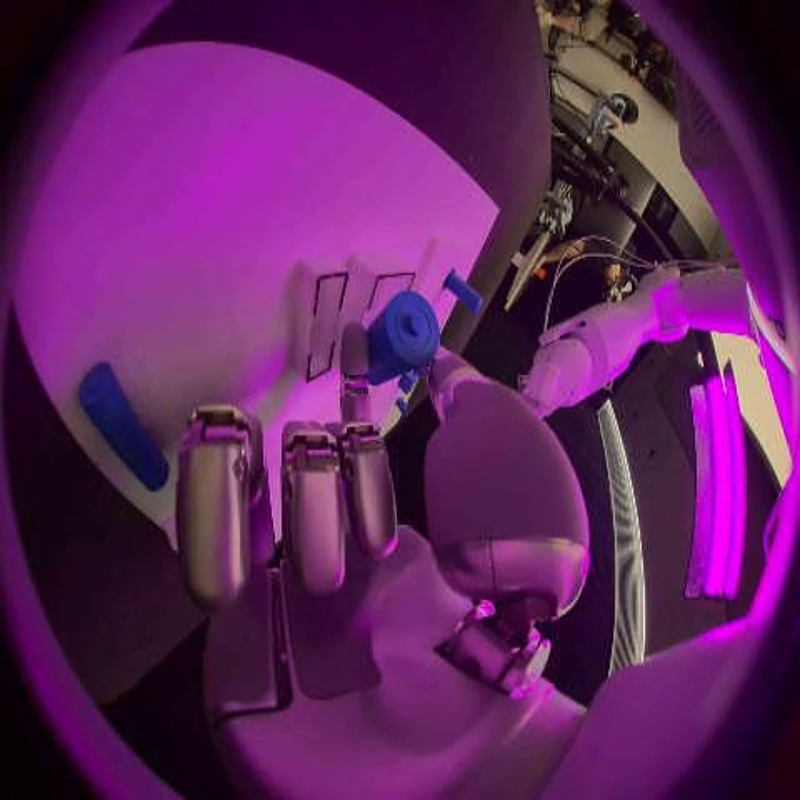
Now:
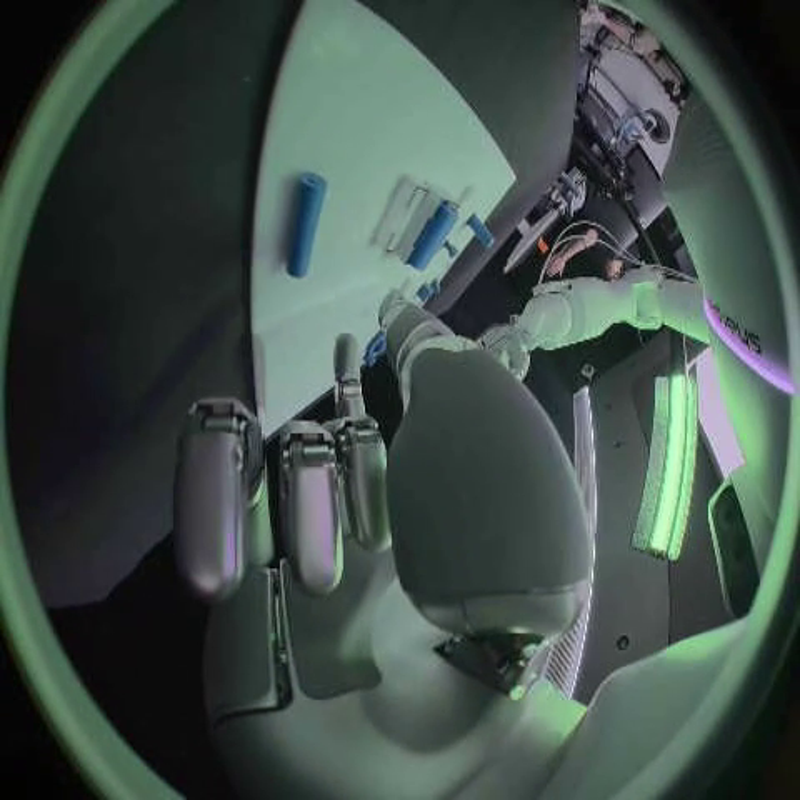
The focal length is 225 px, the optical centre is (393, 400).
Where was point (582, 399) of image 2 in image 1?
[607, 414]
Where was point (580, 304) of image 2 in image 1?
[598, 338]
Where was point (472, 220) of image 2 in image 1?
[451, 281]
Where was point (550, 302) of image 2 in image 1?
[564, 351]
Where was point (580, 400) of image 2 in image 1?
[605, 416]
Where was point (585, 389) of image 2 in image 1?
[608, 402]
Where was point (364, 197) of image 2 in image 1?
[232, 336]
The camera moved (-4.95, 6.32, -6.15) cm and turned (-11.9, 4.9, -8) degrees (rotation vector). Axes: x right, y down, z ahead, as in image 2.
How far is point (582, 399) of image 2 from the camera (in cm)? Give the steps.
Match in image 1: (607, 414)
Lens distortion: too large to triangulate
Depth by eye ≈ 248.3 cm
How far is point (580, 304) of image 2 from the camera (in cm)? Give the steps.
Match in image 1: (598, 338)
Lens distortion: too large to triangulate
Depth by eye ≈ 36.1 cm
